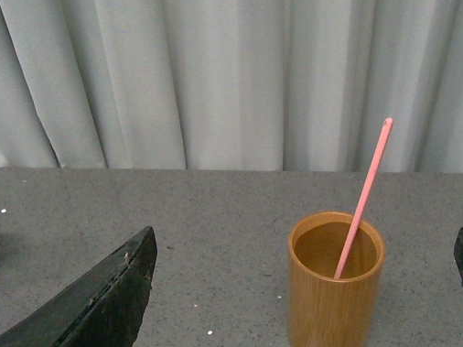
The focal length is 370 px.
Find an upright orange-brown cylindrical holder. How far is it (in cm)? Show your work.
Location: (334, 316)
Endpoints: (289, 290), (376, 290)
Size in the image = 376 - 289 = 87 px
Real size ≈ 7.2 cm
Depth = focal length · real size / size in the image = 370 · 7.2 / 87 = 30.6 cm
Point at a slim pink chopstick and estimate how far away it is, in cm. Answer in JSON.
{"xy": [361, 198], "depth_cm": 30.3}
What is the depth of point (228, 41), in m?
0.520
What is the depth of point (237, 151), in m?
0.619
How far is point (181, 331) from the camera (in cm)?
37.6
